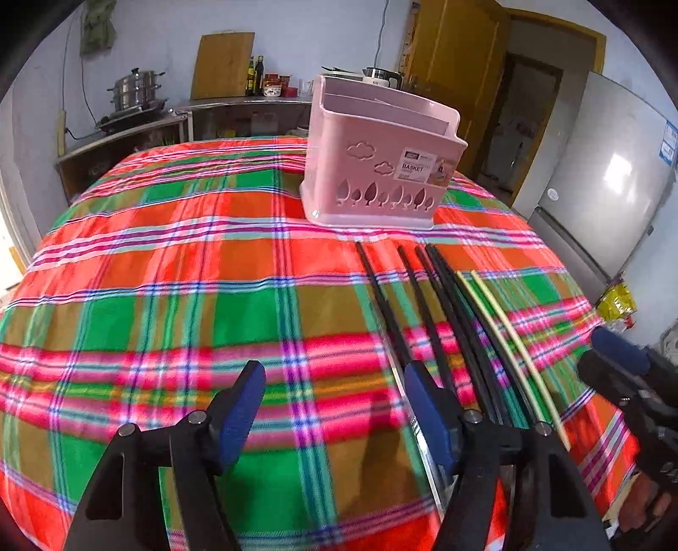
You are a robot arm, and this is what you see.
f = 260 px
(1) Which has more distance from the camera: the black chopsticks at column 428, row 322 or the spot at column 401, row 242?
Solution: spot at column 401, row 242
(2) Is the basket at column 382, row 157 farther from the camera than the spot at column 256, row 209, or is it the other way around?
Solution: spot at column 256, row 209
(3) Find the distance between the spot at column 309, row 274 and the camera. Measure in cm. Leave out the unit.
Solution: 19.4
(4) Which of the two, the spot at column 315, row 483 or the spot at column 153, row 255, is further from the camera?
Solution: spot at column 153, row 255
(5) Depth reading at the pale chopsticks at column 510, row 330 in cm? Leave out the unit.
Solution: 18.7
